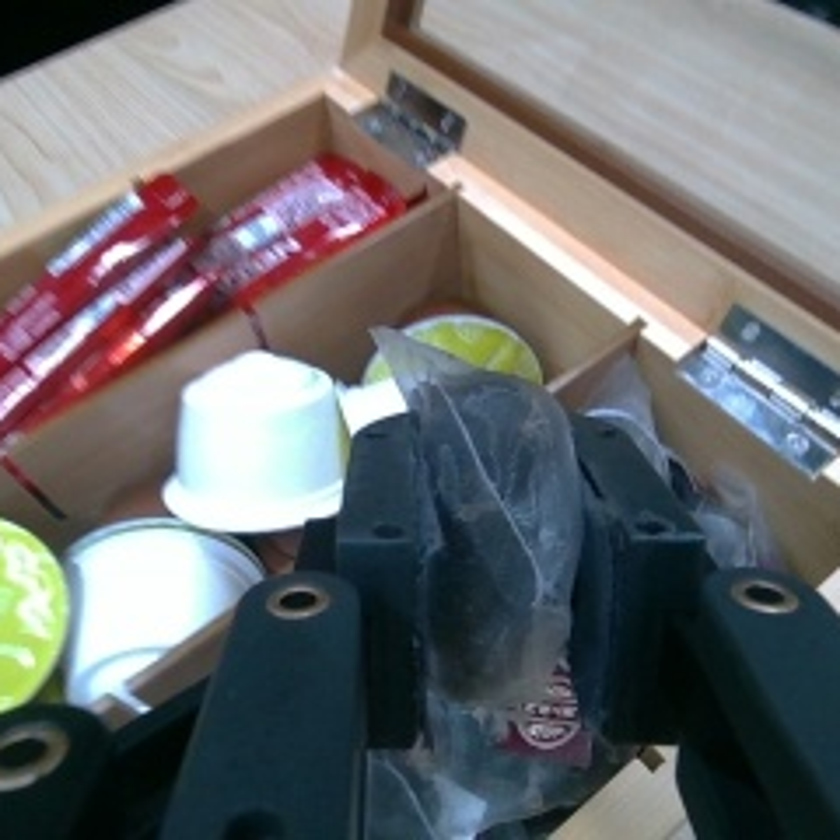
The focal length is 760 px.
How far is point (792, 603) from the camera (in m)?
0.070
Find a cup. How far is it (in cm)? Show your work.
Location: (264, 435)
Edges: (249, 534), (268, 356)
Span in the image = √((268 - 249)² + (534 - 356)²) = 179 px
Actual span ≈ 4.3 cm
Distance from the camera = focal length · actual span / span in the image = 760 · 4.3 / 179 = 18.3 cm
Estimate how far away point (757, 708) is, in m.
0.058
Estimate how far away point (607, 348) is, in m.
0.181
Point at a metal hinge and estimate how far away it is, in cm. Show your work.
Location: (789, 397)
Edges: (747, 429), (803, 353)
Span in the image = √((803 - 747)² + (429 - 353)²) = 94 px
Actual span ≈ 2.1 cm
Distance from the camera = focal length · actual span / span in the image = 760 · 2.1 / 94 = 17.0 cm
